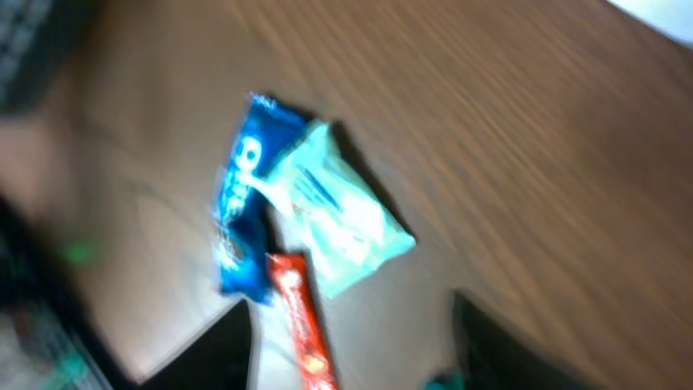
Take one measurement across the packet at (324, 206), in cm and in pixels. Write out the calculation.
Real size: about 12.2 cm
Edges: (286, 154), (372, 272)
Size in the image = sqrt((372 - 286)^2 + (272 - 154)^2) = 146 px
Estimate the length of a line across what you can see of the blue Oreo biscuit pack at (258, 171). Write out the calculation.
Real size: about 18.5 cm
Edges: (232, 292), (274, 100)
Size in the image = sqrt((274 - 232)^2 + (292 - 100)^2) = 197 px
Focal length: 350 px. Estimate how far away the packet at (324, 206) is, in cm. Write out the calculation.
Depth = focal length * real size / size in the image = 350 * 12.2 / 146 = 29.2 cm
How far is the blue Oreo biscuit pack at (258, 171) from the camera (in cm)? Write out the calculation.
Depth = focal length * real size / size in the image = 350 * 18.5 / 197 = 32.9 cm
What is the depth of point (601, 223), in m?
0.26
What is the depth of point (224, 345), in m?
0.07
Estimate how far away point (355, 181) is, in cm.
28.8
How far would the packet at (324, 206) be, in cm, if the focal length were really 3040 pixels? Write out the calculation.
Depth = focal length * real size / size in the image = 3040 * 12.2 / 146 = 254.0 cm
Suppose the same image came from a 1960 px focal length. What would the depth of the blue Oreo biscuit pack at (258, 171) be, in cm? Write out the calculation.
Depth = focal length * real size / size in the image = 1960 * 18.5 / 197 = 184.1 cm
